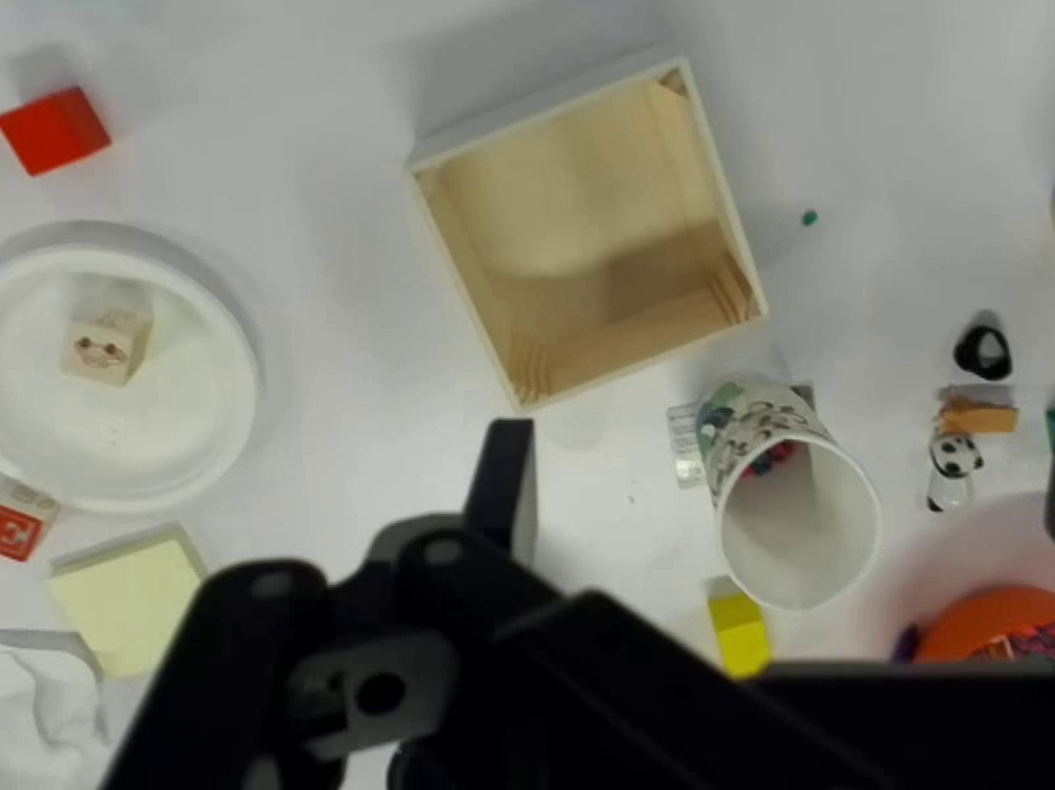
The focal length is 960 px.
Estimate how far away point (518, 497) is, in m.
0.130
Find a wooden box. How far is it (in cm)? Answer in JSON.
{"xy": [584, 224], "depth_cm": 49.5}
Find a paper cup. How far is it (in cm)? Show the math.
Location: (803, 514)
Edges: (765, 377), (818, 606)
Apparent size = √((818 − 765)² + (606 − 377)²) = 235 px
Physical size ≈ 11.7 cm
Distance = focal length × physical size / apparent size = 960 × 11.7 / 235 = 47.8 cm
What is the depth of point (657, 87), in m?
0.470
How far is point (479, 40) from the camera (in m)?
0.458
